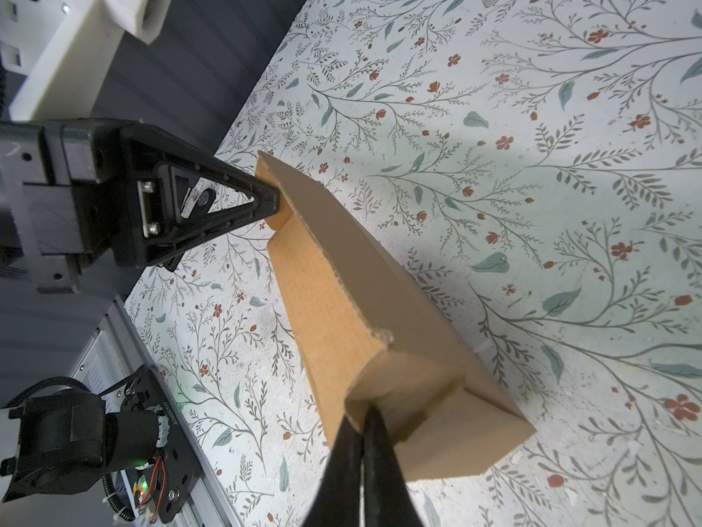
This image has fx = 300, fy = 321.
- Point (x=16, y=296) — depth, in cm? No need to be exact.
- That's 51 cm.
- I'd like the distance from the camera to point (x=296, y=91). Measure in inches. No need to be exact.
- Around 20 in.
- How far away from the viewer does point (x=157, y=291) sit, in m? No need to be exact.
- 0.54 m, roughly.
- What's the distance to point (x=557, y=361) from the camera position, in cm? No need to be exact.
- Its depth is about 23 cm.
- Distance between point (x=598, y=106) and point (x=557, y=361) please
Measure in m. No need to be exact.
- About 0.23 m.
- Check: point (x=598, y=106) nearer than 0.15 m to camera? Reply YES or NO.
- NO.
